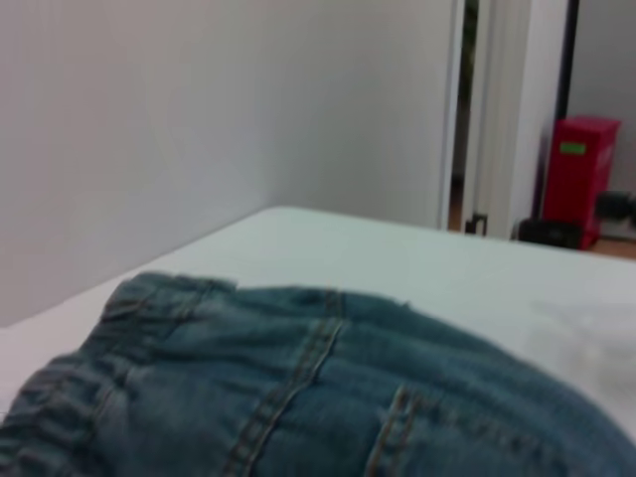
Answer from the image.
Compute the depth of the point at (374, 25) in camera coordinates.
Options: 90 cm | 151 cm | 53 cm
90 cm
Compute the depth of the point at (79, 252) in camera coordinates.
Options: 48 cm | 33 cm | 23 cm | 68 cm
48 cm
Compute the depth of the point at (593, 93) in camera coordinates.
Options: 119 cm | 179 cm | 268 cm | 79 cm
268 cm
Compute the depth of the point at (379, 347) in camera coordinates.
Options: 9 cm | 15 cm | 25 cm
25 cm
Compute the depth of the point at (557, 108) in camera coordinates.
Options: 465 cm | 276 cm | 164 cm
276 cm
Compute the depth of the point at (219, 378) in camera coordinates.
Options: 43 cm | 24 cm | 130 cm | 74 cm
24 cm
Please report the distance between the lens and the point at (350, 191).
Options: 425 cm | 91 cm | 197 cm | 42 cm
91 cm
